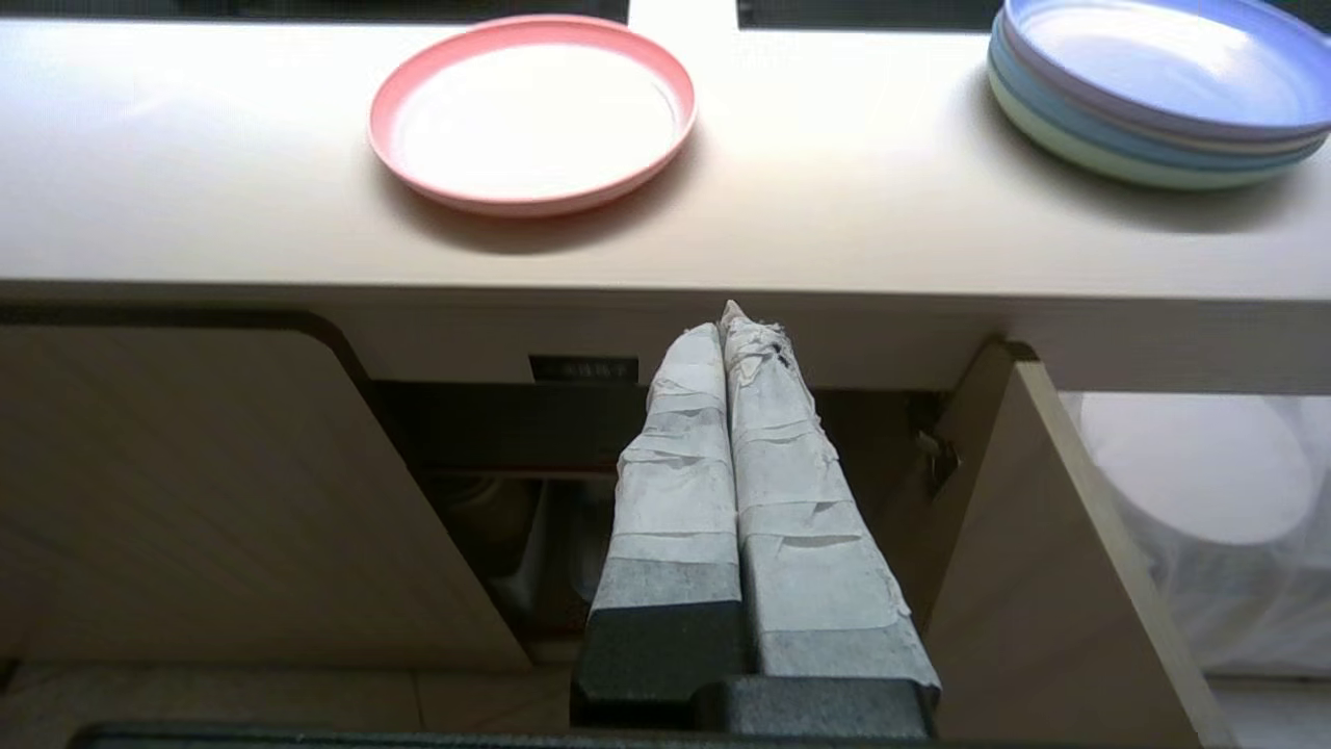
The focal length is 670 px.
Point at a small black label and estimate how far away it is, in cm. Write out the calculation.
Location: (552, 367)
Endpoints: (531, 368), (637, 369)
Size in pixels = sqrt((637 - 531)^2 + (369 - 368)^2) = 106 px
Physical size: about 6.6 cm
Depth = focal length * physical size / size in pixels = 670 * 6.6 / 106 = 41.7 cm
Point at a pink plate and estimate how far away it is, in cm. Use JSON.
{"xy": [533, 115], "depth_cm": 42.1}
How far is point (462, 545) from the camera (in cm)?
65.3
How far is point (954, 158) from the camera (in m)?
0.41
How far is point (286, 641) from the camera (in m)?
0.94
